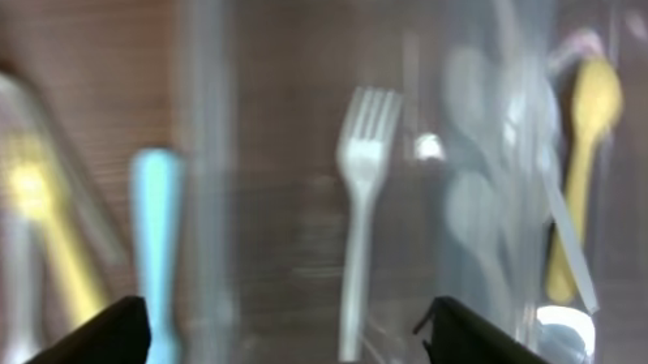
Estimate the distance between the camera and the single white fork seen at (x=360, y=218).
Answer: 0.264 m or so.
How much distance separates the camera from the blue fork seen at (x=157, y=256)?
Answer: 0.246 m or so.
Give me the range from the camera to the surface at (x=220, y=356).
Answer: It's about 0.260 m away.
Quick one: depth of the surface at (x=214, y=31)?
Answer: The camera is 0.239 m from the surface at (x=214, y=31).
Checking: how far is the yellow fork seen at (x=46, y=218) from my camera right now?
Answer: I'd say 0.234 m.
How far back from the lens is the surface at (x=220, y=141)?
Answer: 0.246 m, roughly.
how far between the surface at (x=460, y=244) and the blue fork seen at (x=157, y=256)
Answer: It's about 0.188 m.
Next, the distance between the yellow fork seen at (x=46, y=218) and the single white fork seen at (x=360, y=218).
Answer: They're about 0.186 m apart.
